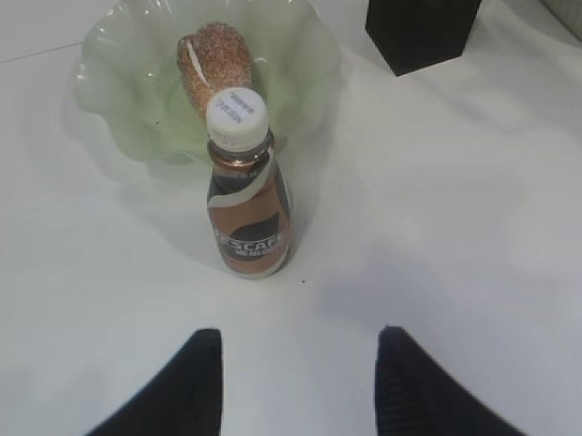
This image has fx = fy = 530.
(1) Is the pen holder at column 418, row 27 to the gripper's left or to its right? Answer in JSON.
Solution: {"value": "right"}
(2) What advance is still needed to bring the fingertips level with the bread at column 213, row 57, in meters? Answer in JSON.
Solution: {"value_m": 0.343}
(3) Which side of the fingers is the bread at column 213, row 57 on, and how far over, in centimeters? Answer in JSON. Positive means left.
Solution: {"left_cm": 6.5}
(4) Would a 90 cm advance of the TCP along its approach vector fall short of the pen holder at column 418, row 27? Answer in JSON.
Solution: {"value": false}
